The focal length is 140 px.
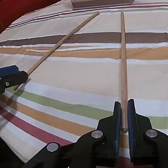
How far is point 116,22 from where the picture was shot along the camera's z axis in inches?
9.89

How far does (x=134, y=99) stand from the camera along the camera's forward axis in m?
0.135

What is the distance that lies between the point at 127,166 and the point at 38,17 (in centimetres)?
52.7

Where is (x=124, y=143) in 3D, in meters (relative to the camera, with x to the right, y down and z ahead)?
(0.031, 0.051, 0.111)

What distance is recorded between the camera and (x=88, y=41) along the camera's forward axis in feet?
0.773

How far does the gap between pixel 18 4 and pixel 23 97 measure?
83.1 cm

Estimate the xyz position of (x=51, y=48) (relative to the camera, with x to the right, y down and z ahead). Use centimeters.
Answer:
(-6.3, -6.3, 26.3)

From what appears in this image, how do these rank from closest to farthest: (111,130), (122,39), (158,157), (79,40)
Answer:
(158,157) → (111,130) → (122,39) → (79,40)

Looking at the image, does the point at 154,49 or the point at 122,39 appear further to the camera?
the point at 122,39

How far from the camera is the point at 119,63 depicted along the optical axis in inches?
6.88

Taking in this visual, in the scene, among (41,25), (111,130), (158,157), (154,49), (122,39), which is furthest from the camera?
(41,25)

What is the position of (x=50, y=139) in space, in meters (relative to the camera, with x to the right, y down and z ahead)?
(-0.037, 0.057, 0.140)

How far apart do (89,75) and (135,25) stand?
12.9cm

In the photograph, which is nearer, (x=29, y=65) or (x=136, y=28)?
(x=136, y=28)

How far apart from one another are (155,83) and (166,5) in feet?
0.755

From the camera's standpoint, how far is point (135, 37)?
0.655ft

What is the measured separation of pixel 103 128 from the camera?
0.092m

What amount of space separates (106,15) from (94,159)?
29.0 cm

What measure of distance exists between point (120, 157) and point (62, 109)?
0.082 m

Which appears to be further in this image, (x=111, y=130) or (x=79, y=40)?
(x=79, y=40)

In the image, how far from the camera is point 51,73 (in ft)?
0.693

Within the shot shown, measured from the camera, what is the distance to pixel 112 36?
222 mm

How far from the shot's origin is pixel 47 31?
1.108 feet
